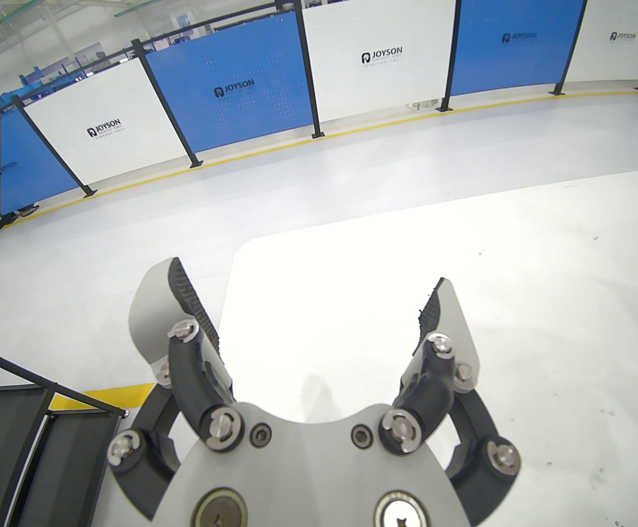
Query: What's the length of the vector from the surface at (318, 126) to the surface at (472, 59)?
Result: ~5.5 ft
Query: I want to know how far the surface at (474, 174) is from the camera.
Result: ~5.4 ft
Query: How far from the camera would you say the surface at (536, 148) is?
Result: ~5.8 ft
Query: camera to the surface at (472, 59) distance pls
Result: ~7.3 ft
Query: What is the range offset of the surface at (318, 126) behind the surface at (525, 491)?
Result: ~7.8 ft
Query: hey which is further back, the surface at (461, 35) or the surface at (80, 51)
Result: the surface at (80, 51)
